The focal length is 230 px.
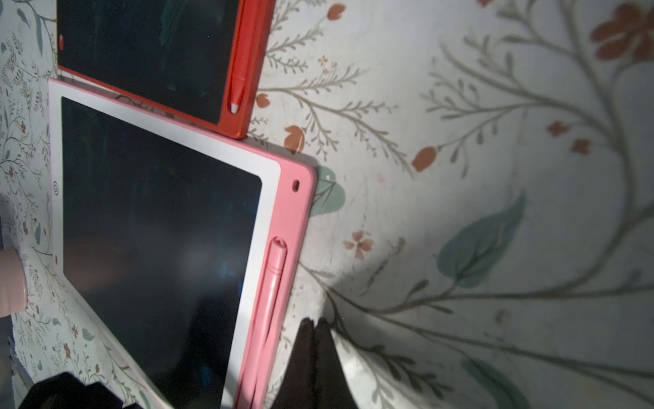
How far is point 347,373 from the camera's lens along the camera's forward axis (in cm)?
6.6

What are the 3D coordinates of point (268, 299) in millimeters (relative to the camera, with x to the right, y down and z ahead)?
(-23, 43, 108)

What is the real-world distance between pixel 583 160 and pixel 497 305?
4.4 centimetres

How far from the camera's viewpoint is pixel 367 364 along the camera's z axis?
9.3 cm

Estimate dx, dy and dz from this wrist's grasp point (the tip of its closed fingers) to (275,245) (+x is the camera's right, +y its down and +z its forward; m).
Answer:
(-0.019, -0.032, 0.007)

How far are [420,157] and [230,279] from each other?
104mm

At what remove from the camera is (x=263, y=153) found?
0.334ft

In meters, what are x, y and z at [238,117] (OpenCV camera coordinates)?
(-0.037, -0.036, 0.107)

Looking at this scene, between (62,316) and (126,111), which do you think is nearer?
(126,111)

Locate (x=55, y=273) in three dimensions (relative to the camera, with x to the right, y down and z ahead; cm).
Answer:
(-29.7, 7.7, 26.0)

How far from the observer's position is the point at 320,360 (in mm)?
74

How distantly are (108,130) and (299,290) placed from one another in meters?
0.174

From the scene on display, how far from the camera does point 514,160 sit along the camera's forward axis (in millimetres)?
66

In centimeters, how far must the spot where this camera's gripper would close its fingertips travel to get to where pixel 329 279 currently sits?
2.0

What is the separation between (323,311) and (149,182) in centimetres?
12.9

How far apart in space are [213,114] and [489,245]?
125mm

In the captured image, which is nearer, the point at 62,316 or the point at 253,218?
the point at 253,218

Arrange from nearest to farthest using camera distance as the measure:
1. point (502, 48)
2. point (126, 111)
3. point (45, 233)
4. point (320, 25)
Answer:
point (502, 48) → point (320, 25) → point (126, 111) → point (45, 233)

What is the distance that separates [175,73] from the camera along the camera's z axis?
12.4 cm

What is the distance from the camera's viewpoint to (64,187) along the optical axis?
21.2cm

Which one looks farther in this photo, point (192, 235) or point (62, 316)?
point (62, 316)

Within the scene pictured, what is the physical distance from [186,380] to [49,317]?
0.948 feet

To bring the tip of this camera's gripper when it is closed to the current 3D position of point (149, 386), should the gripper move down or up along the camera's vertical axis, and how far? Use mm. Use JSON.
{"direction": "down", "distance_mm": 79}

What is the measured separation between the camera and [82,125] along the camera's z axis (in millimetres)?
183

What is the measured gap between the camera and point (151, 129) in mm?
138

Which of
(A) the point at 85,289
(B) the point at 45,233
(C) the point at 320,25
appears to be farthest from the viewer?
(B) the point at 45,233

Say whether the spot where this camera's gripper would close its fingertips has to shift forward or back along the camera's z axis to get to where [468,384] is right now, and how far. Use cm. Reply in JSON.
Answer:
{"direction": "back", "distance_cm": 1.8}
